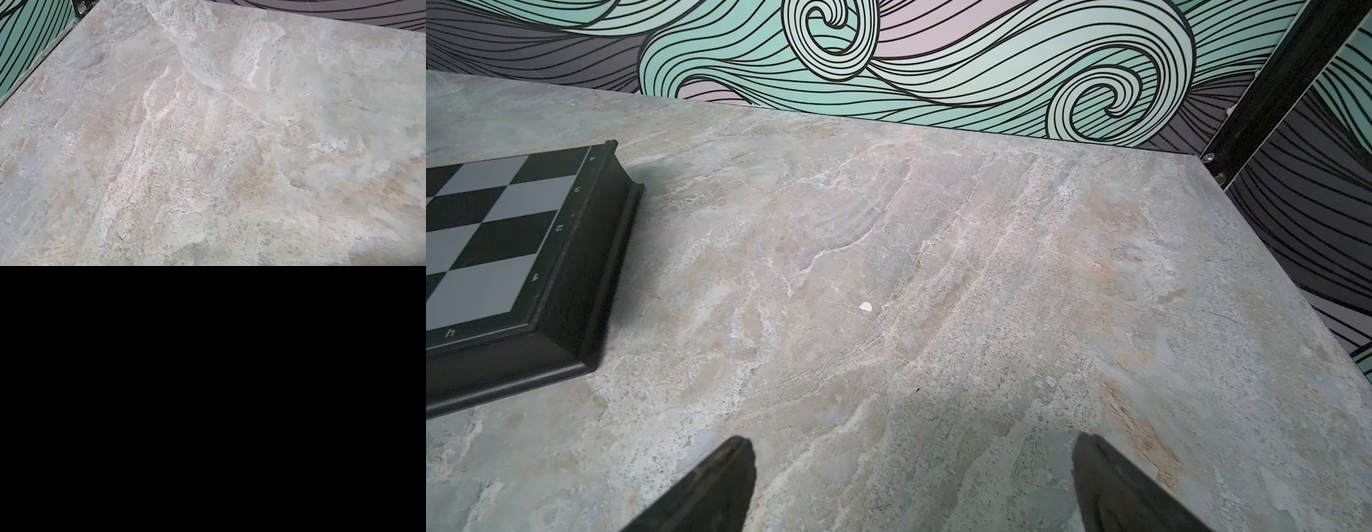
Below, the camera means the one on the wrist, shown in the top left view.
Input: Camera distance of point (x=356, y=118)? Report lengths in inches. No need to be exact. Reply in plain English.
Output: In this image, the depth of point (x=356, y=118) is roughly 11 in.
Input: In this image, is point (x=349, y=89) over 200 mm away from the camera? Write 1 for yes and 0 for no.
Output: 1
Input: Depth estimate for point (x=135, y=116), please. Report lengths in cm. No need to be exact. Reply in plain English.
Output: Relative to the camera, point (x=135, y=116) sits at a depth of 26 cm.
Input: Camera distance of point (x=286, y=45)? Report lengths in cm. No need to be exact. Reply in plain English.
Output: The depth of point (x=286, y=45) is 34 cm.
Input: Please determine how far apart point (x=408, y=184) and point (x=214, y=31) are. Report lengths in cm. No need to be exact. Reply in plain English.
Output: Point (x=214, y=31) lies at a distance from point (x=408, y=184) of about 23 cm.
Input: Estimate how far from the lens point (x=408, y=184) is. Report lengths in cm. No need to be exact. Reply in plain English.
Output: From the viewpoint of this photo, point (x=408, y=184) is 23 cm away.
